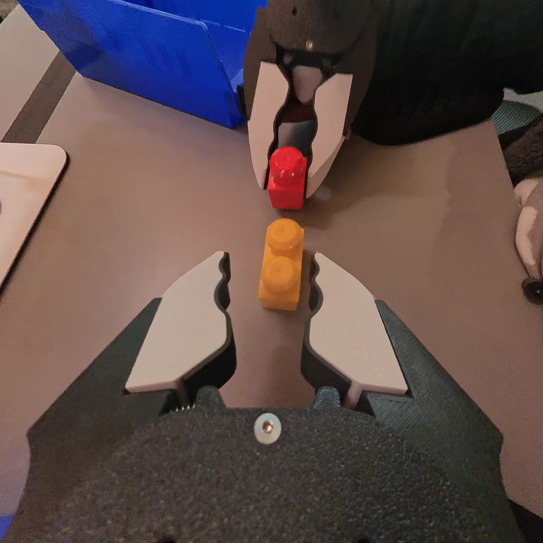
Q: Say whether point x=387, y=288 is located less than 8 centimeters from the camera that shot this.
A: No
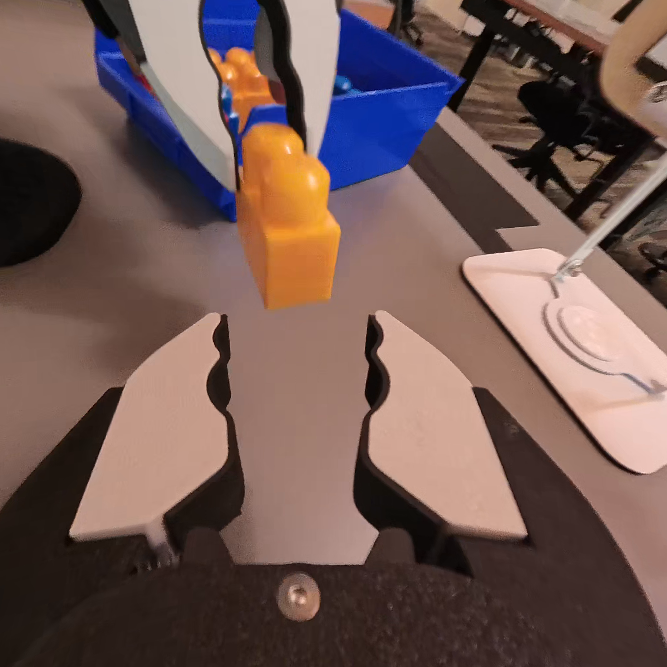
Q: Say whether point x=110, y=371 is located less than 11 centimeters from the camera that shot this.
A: No
